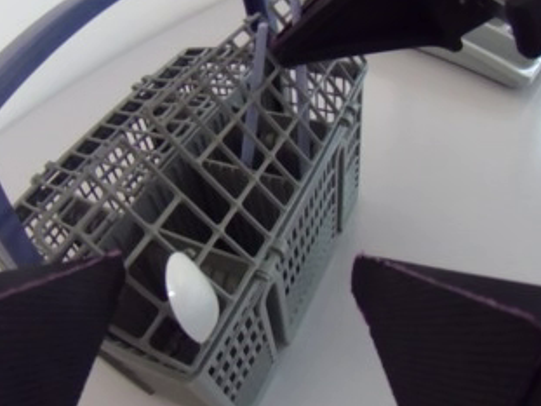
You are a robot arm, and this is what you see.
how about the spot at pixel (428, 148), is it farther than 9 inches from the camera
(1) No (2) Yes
2
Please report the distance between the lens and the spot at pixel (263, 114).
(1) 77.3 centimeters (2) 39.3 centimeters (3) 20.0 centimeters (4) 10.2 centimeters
3
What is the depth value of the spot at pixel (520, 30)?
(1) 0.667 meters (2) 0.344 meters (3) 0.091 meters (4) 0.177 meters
3
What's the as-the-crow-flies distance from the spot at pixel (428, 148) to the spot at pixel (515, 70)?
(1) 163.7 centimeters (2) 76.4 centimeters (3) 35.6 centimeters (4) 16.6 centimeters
4
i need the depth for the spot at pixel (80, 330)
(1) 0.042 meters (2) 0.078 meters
2
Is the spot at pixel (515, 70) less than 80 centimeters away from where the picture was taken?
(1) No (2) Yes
2
